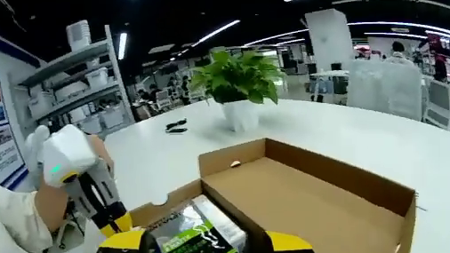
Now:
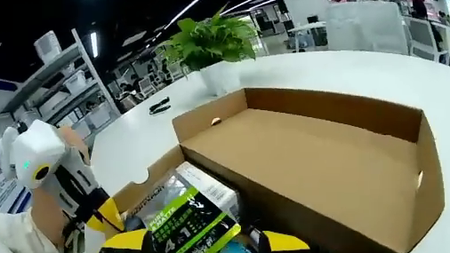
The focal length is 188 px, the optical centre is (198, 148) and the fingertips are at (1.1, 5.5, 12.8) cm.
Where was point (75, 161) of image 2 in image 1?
[101, 172]
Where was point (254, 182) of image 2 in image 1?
[261, 228]
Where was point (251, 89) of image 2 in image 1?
[271, 140]
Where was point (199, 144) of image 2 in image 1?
[218, 182]
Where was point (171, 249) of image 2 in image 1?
out of view
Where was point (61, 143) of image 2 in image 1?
[92, 154]
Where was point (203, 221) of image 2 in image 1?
[214, 252]
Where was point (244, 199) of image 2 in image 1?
[250, 240]
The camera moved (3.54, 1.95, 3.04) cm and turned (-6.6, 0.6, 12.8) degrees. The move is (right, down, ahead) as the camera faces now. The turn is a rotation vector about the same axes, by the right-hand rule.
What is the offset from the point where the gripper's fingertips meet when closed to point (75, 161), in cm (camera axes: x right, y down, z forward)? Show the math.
Match in image 1: (101, 172)
Lens distortion: too large to triangulate
Estimated depth ≈ 20.8 cm
Right of the camera ≈ -16.4 cm
Down from the camera ≈ 1.6 cm
Offset = (right, down, depth) − fingertips = (-16.4, 1.6, 20.8) − (1.1, 5.5, 12.8) = (-17.5, -3.9, 8.0) cm
Between the fingers? no
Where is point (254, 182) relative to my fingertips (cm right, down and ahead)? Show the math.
Match in image 1: (261, 228)
Lens distortion: too large to triangulate
Estimated depth ≈ 15.0 cm
Right of the camera ≈ 4.7 cm
Down from the camera ≈ 2.8 cm
Offset = (right, down, depth) − fingertips = (4.7, 2.8, 15.0) − (1.1, 5.5, 12.8) = (3.6, -2.7, 2.2) cm
Between the fingers? no
